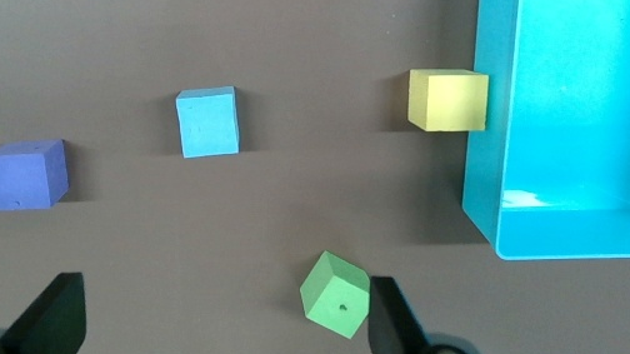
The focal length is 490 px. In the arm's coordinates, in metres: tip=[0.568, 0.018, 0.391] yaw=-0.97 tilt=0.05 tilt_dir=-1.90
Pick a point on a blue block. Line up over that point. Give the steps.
Blue block: pixel (25, 171)
Where the gripper would land: (239, 109)
Gap right in the image ≈ -0.221 m
Gap up in the image ≈ -0.052 m
Image right, in the arm's axes = (cos(yaw), sin(yaw)) = (cos(-0.97), sin(-0.97)) = (0.565, -0.825)
Image up, in the arm's axes = (-sin(yaw), cos(yaw)) = (0.825, 0.565)
Move = gap right × image right + gap up × image up = -0.221 × (0.565, -0.825) + (-0.052) × (0.825, 0.565) = (-0.168, 0.153) m
Goal = tip + move = (0.568, 0.018) + (-0.168, 0.153) = (0.400, 0.171) m
Distance to move = √((-0.168)² + 0.153²) = 0.227 m
Lined up already (within 0.02 m)? 0.227 ≥ 0.02, so no
